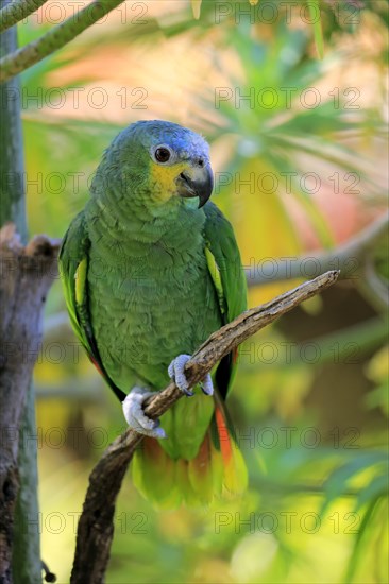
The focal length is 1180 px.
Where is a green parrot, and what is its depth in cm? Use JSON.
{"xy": [158, 305], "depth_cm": 88.2}
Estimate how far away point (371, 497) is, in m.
0.886
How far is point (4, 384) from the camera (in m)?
0.869
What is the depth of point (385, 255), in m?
1.108
